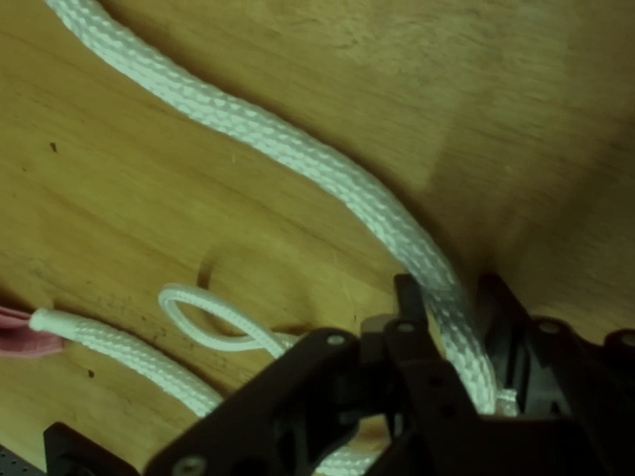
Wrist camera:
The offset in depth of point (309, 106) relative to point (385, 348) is 4.7 centimetres.
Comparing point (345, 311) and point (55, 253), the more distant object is point (55, 253).
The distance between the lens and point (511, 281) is 16.3 centimetres.
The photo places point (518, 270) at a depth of 16.1 centimetres.
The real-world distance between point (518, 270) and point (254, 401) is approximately 10.4 centimetres.
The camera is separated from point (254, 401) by 9.9 centimetres.
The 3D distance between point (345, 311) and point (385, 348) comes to 8.0 centimetres.
